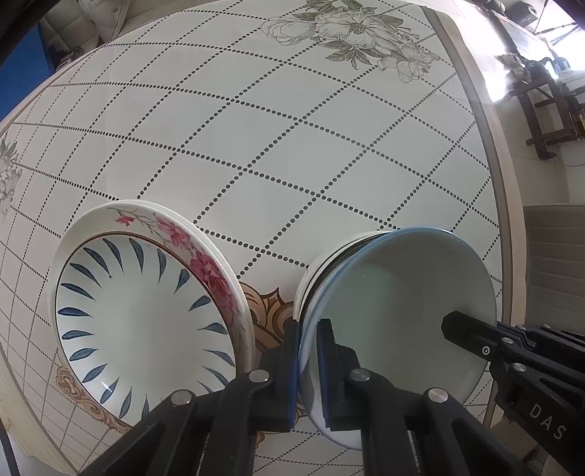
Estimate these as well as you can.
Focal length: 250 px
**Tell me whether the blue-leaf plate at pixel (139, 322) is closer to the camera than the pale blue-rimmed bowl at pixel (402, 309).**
Nope

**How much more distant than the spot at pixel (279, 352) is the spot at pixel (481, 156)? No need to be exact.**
12cm

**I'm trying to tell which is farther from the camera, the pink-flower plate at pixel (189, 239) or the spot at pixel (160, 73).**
The spot at pixel (160, 73)

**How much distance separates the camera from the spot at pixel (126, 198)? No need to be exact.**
18cm

